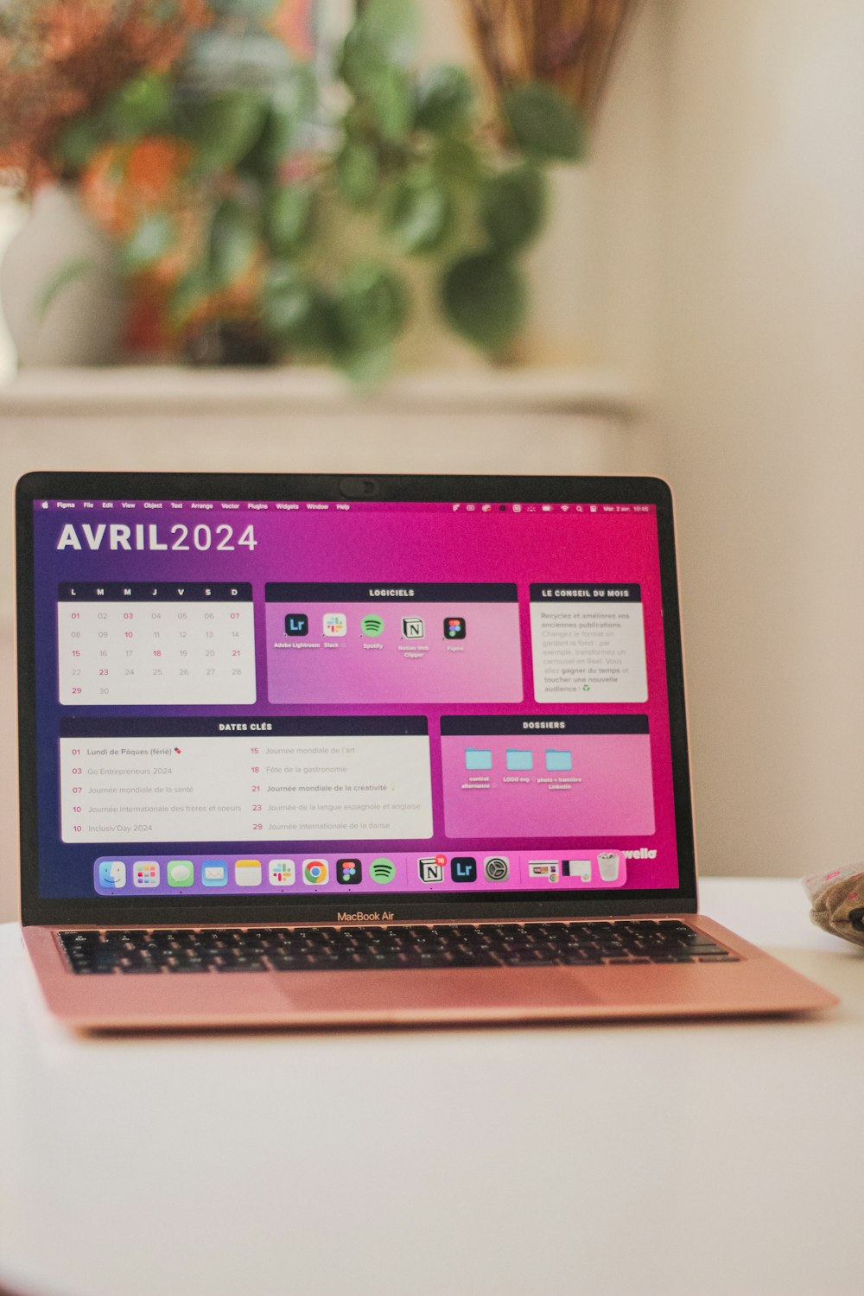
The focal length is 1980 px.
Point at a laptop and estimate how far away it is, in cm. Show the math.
Position in the image: (360, 752)
Edge pixels: (23, 687), (833, 998)
Apparent size = √((833 − 23)² + (998 − 687)²) = 868 px
Real size ≈ 38.0 cm
Distance = focal length × real size / apparent size = 1980 × 38.0 / 868 = 86.7 cm
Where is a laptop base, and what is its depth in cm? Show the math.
Position in the image: (425, 993)
Edge pixels: (43, 993), (827, 993)
Apparent size = 827 − 43 = 784 px
Real size ≈ 29.5 cm
Distance = focal length × real size / apparent size = 1980 × 29.5 / 784 = 74.5 cm
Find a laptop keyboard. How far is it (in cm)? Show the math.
Position in the image: (391, 950)
Edge pixels: (65, 950), (728, 950)
Apparent size = 728 − 65 = 663 px
Real size ≈ 26.9 cm
Distance = focal length × real size / apparent size = 1980 × 26.9 / 663 = 80.3 cm
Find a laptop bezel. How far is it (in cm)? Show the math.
Position in the image: (337, 492)
Edge pixels: (21, 695), (679, 695)
Apparent size = 679 − 21 = 658 px
Real size ≈ 28.9 cm
Distance = focal length × real size / apparent size = 1980 × 28.9 / 658 = 87.0 cm
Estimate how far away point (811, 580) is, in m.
1.322
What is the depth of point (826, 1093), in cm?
68.1
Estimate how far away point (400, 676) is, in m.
0.881
